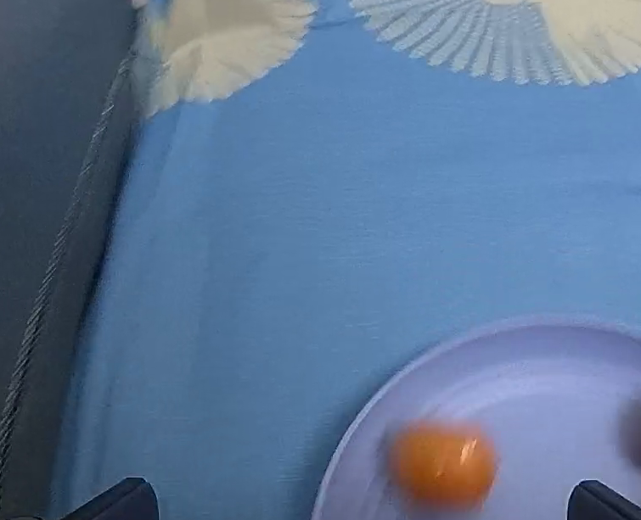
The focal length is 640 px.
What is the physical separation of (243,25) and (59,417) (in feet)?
1.103

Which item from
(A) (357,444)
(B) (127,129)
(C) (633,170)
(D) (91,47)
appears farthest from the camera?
(B) (127,129)

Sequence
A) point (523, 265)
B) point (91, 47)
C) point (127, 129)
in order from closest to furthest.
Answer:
point (523, 265) < point (91, 47) < point (127, 129)

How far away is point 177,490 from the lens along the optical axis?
250 mm

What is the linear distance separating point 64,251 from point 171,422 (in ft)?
0.365

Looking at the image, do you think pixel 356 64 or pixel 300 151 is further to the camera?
pixel 356 64

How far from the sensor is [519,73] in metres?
0.410

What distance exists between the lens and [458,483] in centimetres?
21.8

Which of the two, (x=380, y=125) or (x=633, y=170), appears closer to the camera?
(x=633, y=170)

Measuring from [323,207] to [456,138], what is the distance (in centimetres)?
9.5

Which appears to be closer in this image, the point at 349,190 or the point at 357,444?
the point at 357,444

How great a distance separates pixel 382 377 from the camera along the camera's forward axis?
0.909 feet

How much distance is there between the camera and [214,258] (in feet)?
1.104

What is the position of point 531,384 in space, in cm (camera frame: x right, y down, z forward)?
(9.0, 5.2, 25.3)

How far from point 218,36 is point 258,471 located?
0.353m

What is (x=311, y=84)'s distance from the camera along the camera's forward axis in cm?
43.0

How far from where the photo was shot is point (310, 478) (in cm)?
25.0

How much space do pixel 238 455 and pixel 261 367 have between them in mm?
45

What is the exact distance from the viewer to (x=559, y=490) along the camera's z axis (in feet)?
0.743

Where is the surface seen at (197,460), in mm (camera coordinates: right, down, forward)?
(-54, 85, 259)

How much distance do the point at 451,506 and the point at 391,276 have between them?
4.93 inches

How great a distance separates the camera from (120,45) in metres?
0.414

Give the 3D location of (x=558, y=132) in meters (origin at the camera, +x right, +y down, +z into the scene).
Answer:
(0.146, -0.082, 0.368)
